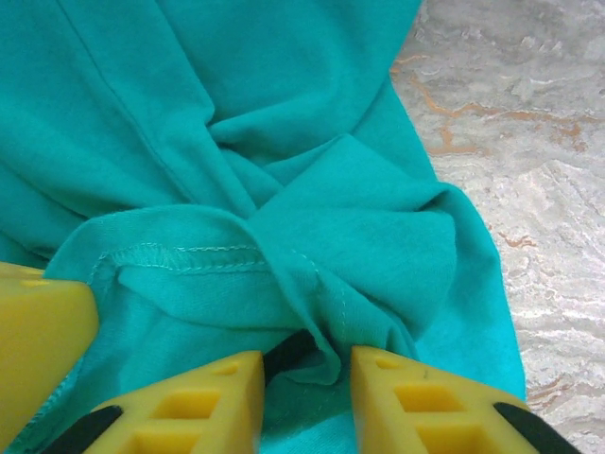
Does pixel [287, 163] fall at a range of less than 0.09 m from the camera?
nope
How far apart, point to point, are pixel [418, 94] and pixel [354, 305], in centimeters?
9.7 cm
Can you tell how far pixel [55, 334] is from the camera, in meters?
0.083 m
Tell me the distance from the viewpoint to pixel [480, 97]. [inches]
5.7 in
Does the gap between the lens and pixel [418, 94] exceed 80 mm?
yep
